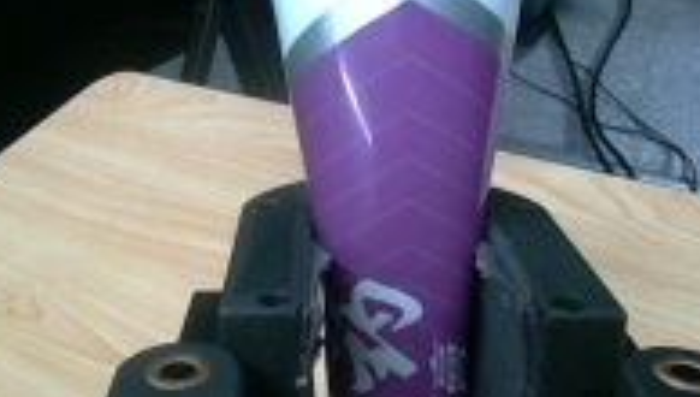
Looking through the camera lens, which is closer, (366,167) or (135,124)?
(366,167)

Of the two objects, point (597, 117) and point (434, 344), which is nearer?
point (434, 344)

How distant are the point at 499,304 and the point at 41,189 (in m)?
0.449

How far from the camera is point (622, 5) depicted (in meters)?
1.667

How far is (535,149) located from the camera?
137.4cm

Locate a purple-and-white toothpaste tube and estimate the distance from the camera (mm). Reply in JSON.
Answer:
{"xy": [398, 146], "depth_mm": 79}

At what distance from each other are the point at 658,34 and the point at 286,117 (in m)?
1.282

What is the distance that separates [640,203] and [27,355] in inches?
11.74

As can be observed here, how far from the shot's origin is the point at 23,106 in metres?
1.128

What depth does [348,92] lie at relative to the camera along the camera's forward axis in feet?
0.258

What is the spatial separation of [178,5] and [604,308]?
143.3cm

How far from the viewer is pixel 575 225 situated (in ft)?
1.192

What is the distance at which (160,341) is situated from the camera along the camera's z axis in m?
0.360

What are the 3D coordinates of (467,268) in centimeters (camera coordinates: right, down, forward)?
(1.3, 0.8, 8.6)

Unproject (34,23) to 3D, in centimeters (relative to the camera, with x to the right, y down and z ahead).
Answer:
(-45.9, -25.4, 112.1)

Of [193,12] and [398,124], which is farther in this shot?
[193,12]

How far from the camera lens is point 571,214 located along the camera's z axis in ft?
1.212

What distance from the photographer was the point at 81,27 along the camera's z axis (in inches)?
47.49
